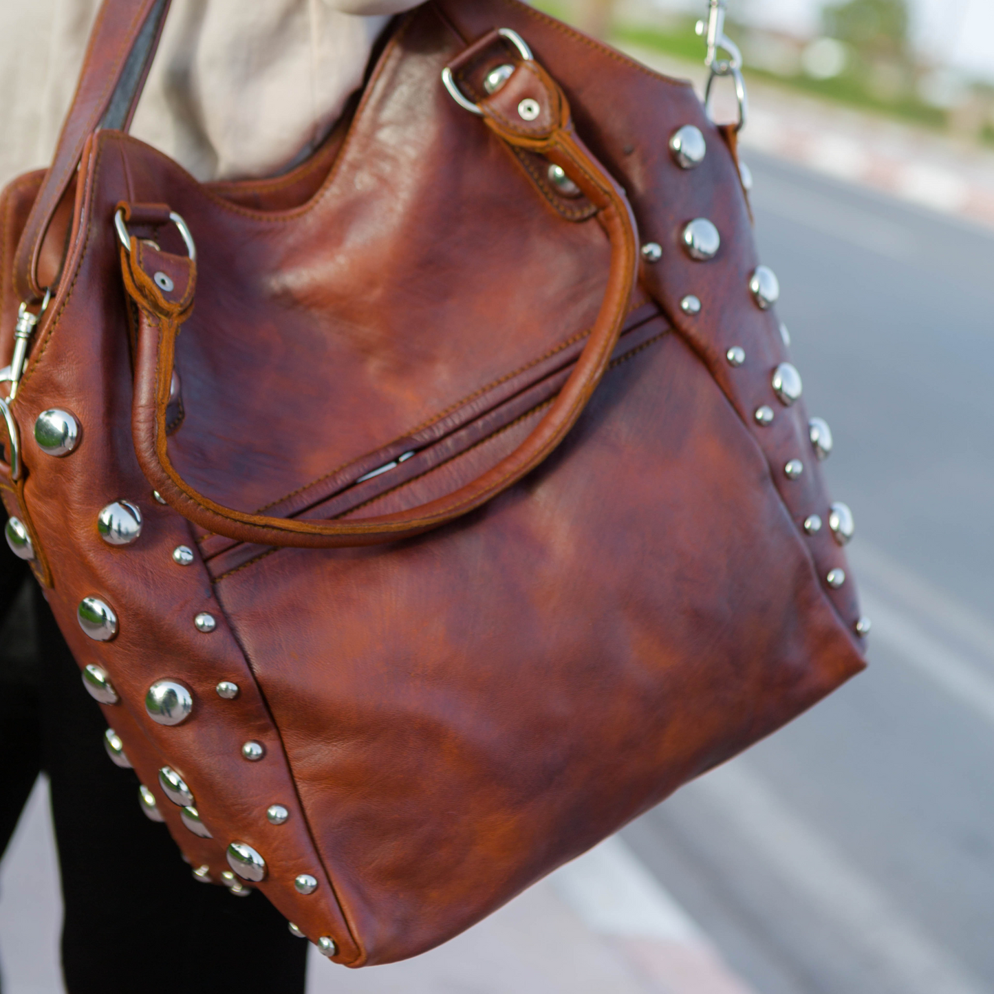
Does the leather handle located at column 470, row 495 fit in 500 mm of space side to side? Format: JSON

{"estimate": true}

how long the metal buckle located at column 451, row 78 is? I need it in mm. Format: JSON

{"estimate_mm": 36}

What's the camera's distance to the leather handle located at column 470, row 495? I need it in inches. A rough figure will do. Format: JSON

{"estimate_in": 25}

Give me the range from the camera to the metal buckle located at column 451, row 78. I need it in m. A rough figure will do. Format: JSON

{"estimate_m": 0.66}

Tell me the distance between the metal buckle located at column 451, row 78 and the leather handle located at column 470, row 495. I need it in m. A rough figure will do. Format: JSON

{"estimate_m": 0.17}

